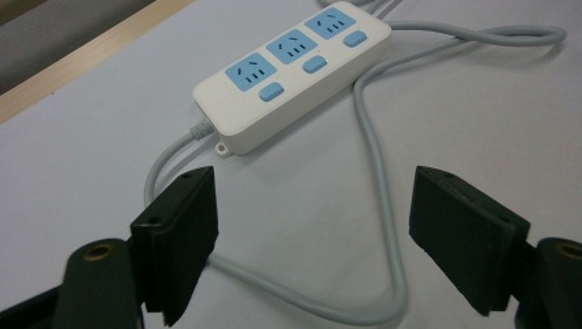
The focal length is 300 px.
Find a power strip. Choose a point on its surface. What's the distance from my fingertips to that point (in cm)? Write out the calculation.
Where the fingertips would meet: at (316, 184), depth ≈ 11.4 cm
Power strip: at (261, 92), depth ≈ 23.0 cm
Ahead = object depth − fingertip depth = 23.0 − 11.4 = 11.6 cm
Right of the fingertips ≈ -3.2 cm
Down from the fingertips ≈ -6.3 cm
Straight-line distance = √(ahead² + right² + down²) = √(11.6² + (-3.2)² + (-6.3)²) = 13.6 cm
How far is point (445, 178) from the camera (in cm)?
8.9
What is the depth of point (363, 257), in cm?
18.9
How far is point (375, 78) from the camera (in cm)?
26.1
